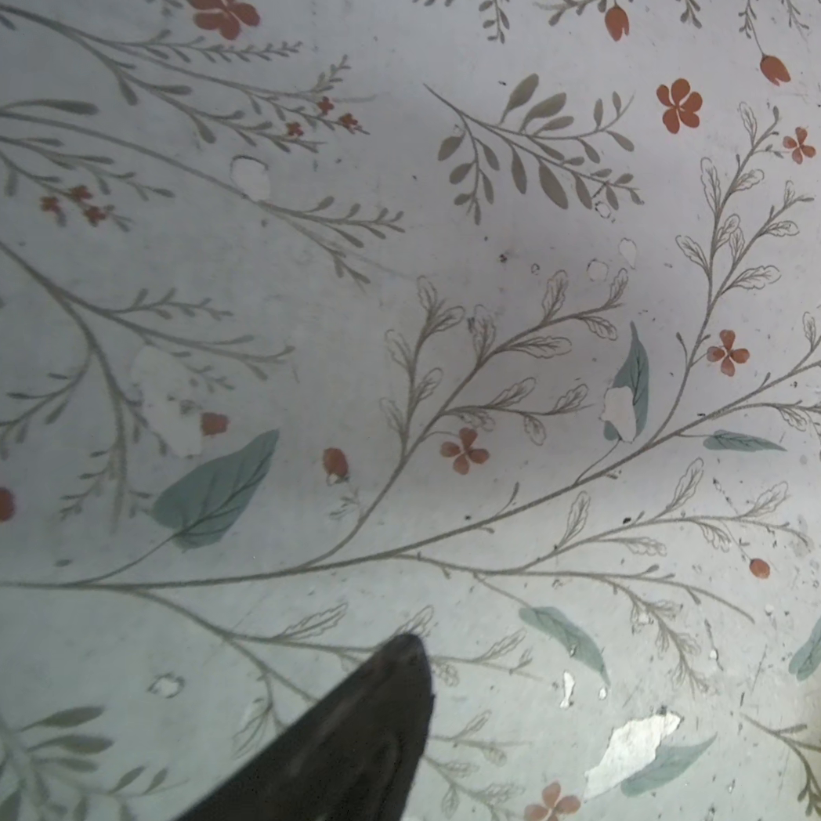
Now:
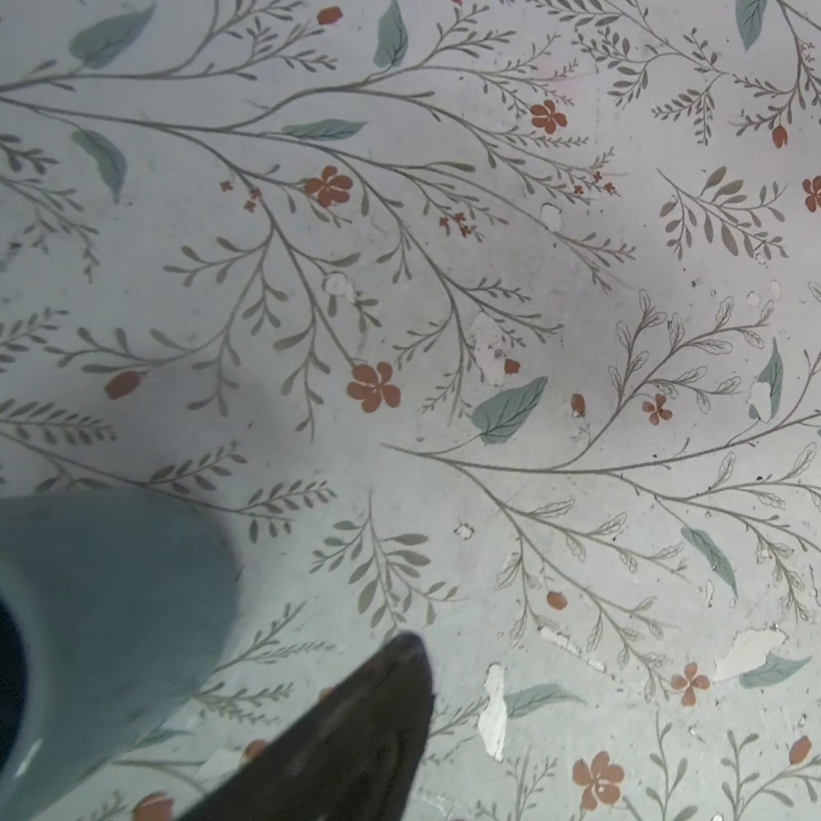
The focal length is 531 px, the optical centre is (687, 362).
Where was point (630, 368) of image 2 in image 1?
[414, 397]
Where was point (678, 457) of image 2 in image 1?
[503, 512]
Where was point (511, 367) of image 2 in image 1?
[214, 424]
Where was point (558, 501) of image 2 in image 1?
[320, 611]
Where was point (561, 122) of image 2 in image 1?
[248, 19]
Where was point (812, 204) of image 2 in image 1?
[673, 122]
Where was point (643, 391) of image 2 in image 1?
[440, 427]
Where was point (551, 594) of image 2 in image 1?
hidden
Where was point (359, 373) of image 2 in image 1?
out of view
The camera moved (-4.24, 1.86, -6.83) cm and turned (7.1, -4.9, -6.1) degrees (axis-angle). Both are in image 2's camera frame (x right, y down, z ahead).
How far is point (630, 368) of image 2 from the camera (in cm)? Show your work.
Same point in image 1: (414, 397)
Lens distortion: small
Without the rotation = (414, 397) rotated by (-7.1, 4.9, 6.1) degrees = (461, 435)
Disparity in x = 461 - 630 = -169 px
Pixels from centre = 461 - 687 = -226 px
Depth = (focal length * move right - pixels from centre * move ahead) / disparity = (531 * (-4.24) - (-226) * (-6.83)) / (-169) = (-2251.44 - 1543.58) / (-169) = -3795.02 / (-169) = 22.5 cm
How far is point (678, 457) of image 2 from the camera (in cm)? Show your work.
Same point in image 1: (503, 512)
Lens distortion: small, but non-square pixels can throw off triangulation
Depth ≈ 22.4 cm
